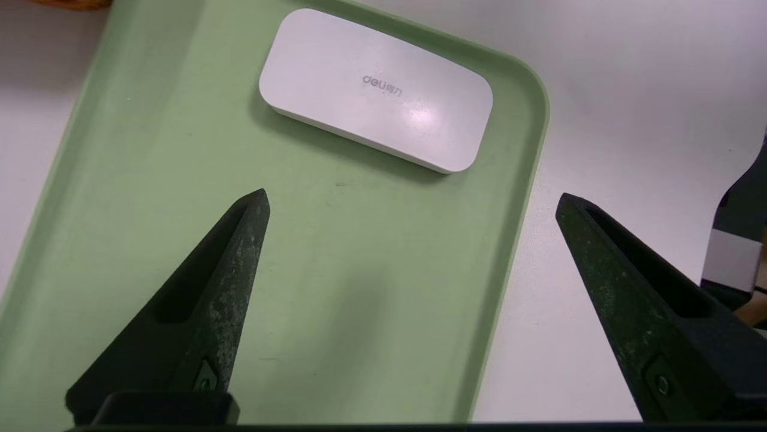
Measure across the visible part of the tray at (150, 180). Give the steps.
Actual size ≈ 29.0 cm
Edges: (33, 215), (523, 215)
Apparent size = 523 - 33 = 490 px
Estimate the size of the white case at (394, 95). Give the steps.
Actual size ≈ 13.1 cm
Edges: (270, 50), (484, 129)
Apparent size = sqrt((484 - 270)^2 + (129 - 50)^2) = 228 px
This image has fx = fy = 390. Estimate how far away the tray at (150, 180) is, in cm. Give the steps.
Depth = focal length * actual size / apparent size = 390 * 29.0 / 490 = 23.1 cm
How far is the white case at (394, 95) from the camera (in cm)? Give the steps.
Depth = focal length * actual size / apparent size = 390 * 13.1 / 228 = 22.4 cm
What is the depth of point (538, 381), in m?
0.247
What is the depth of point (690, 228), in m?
0.264
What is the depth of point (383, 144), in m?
0.215
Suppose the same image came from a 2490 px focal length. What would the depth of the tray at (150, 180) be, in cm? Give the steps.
Depth = focal length * actual size / apparent size = 2490 * 29.0 / 490 = 147.4 cm
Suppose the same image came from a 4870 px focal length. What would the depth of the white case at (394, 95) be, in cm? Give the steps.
Depth = focal length * actual size / apparent size = 4870 * 13.1 / 228 = 279.8 cm
